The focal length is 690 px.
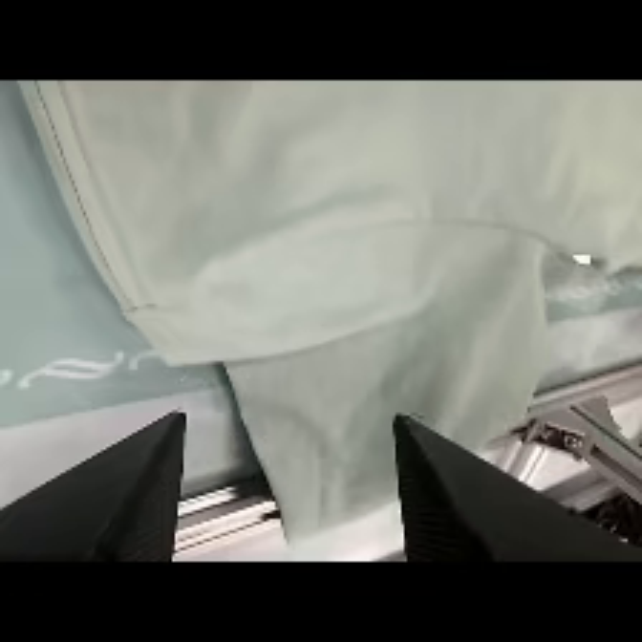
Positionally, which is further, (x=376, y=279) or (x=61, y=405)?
(x=376, y=279)

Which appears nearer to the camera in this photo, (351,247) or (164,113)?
(164,113)

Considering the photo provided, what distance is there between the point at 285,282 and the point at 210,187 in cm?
5.1

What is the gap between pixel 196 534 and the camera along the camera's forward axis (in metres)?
0.301

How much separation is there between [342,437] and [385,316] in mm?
62

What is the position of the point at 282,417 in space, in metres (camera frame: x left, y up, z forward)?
(0.007, -0.035, 0.284)

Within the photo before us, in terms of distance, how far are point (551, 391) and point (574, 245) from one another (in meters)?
0.105

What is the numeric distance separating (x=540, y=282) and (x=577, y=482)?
0.935ft

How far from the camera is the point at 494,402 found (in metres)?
0.366

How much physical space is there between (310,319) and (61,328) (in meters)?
0.094

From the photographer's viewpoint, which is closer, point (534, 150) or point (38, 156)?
point (38, 156)

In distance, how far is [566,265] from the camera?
1.152ft

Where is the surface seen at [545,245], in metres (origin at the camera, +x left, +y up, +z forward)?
(-0.118, 0.042, 0.330)

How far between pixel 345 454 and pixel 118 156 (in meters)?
0.184

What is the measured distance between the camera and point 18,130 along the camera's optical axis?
16.9 centimetres

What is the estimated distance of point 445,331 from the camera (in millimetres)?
320

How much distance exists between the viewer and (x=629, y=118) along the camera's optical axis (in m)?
0.310

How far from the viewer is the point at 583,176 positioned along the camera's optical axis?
1.040ft

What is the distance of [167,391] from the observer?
246 millimetres

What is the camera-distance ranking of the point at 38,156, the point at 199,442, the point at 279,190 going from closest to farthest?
the point at 38,156, the point at 279,190, the point at 199,442

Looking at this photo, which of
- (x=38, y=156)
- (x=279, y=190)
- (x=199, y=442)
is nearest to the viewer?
(x=38, y=156)

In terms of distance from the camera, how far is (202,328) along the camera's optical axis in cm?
23.4

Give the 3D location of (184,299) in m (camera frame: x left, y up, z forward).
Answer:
(0.037, 0.011, 0.224)
